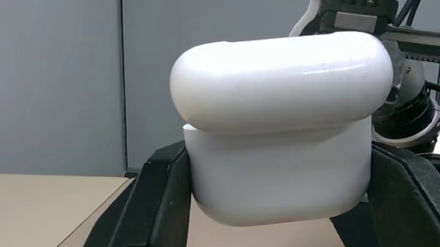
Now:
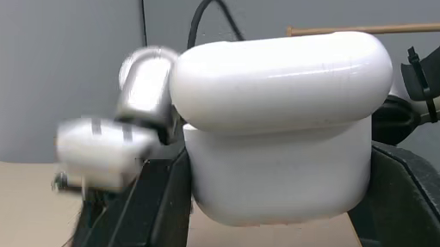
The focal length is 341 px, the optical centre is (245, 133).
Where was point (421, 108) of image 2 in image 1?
moved
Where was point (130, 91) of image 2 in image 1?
moved
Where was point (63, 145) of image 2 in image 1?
moved
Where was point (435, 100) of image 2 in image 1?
moved
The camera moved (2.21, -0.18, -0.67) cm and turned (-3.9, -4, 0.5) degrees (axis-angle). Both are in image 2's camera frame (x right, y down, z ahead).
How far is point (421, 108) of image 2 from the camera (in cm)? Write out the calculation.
Same point in image 1: it moved, so can't triangulate
Depth by eye ≈ 30.3 cm
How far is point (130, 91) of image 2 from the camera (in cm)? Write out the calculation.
Same point in image 1: it moved, so can't triangulate
Depth by eye ≈ 27.1 cm
